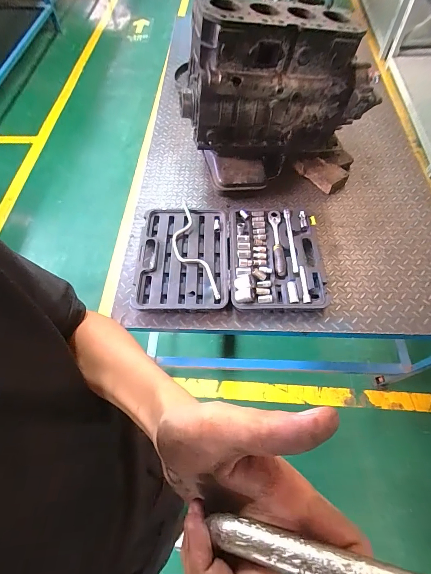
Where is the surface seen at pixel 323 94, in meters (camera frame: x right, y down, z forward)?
(0.327, -0.587, 0.917)

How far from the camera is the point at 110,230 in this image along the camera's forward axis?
81.94 inches

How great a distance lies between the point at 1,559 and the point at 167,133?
4.564ft

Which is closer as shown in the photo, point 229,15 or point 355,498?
point 229,15

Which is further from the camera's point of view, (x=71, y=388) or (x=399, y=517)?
(x=399, y=517)

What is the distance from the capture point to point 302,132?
1.006 metres

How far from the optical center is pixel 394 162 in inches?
45.67

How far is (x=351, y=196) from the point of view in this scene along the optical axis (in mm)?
1080

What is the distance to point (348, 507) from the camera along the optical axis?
1222 millimetres

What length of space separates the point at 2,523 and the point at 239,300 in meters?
0.686

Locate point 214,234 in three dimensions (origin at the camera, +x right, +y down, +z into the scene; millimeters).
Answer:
(-2, -171, 988)

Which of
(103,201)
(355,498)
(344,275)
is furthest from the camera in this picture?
(103,201)

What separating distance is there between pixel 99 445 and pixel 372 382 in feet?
4.660

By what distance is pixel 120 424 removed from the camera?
1.179 feet

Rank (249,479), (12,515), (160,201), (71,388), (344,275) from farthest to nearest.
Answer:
1. (160,201)
2. (344,275)
3. (71,388)
4. (12,515)
5. (249,479)

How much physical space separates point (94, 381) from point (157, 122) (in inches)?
50.16

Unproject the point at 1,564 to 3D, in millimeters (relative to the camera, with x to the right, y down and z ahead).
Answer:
(-149, 194, 210)

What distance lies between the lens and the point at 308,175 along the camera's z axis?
1096 mm

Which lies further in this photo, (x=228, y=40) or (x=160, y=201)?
(x=160, y=201)

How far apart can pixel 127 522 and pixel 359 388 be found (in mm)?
1353

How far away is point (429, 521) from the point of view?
3.952 feet

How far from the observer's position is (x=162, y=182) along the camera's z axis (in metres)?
1.167

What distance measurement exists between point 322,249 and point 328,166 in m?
0.348
